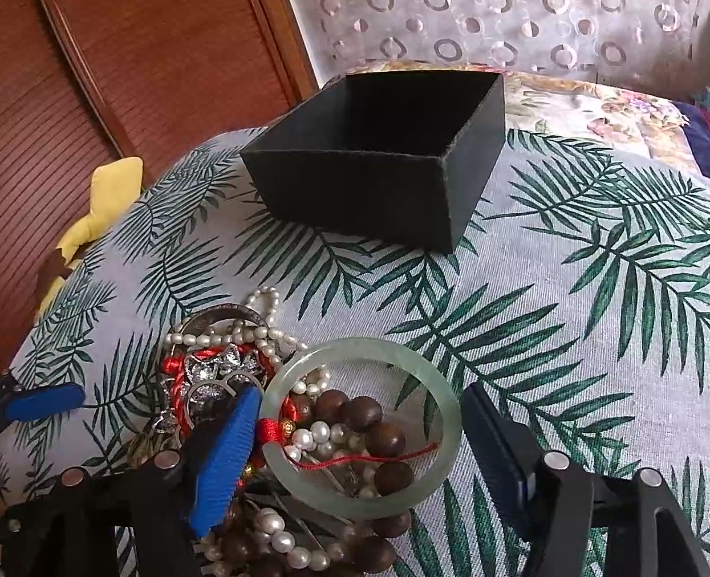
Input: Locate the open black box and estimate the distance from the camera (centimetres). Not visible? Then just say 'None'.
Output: (x=380, y=167), 15.0 cm
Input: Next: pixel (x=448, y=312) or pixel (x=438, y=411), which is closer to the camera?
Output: pixel (x=438, y=411)
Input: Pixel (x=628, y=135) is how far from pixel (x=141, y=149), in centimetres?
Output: ~132.0 cm
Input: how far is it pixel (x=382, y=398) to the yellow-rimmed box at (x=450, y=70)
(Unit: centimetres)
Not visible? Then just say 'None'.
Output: None
